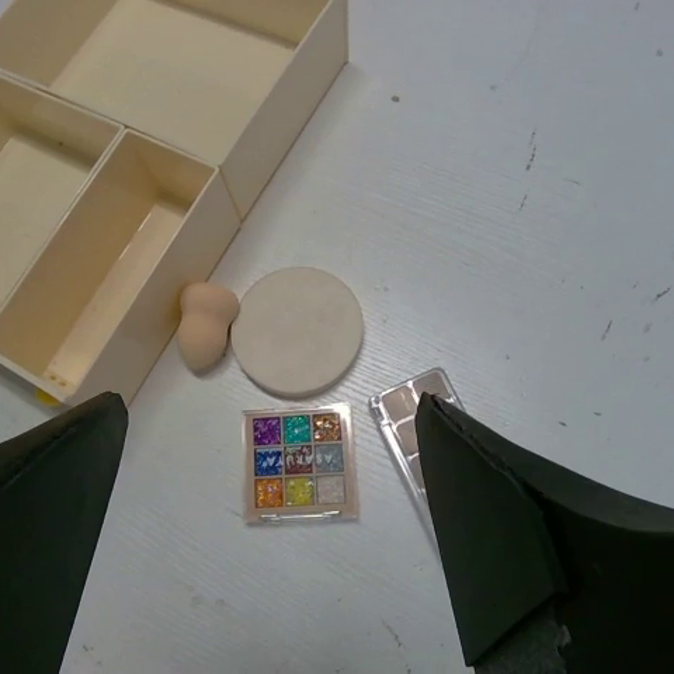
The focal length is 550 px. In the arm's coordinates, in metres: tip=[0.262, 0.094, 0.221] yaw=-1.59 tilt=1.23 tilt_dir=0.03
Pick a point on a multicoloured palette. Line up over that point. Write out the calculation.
Multicoloured palette: pixel (301, 462)
Spot straight below the gripper: (324, 482)
Offset right in the image ~ -0.014 m
Offset up in the image ~ 0.012 m
Image right, in the arm's axes = (cos(yaw), sin(yaw)) = (cos(-1.59), sin(-1.59)) = (-0.019, -1.000)
Image up, in the arm's axes = (-sin(yaw), cos(yaw)) = (1.000, -0.019)
Move = offset right * image right + offset up * image up = -0.014 * (-0.019, -1.000) + 0.012 * (1.000, -0.019) = (0.012, 0.014) m
New position = tip + move = (0.262, 0.094) + (0.012, 0.014) = (0.274, 0.108) m
Length of the move = sqrt(0.012**2 + 0.014**2) = 0.018 m
Already lined up (within 0.02 m)? 0.018 < 0.02, so yes
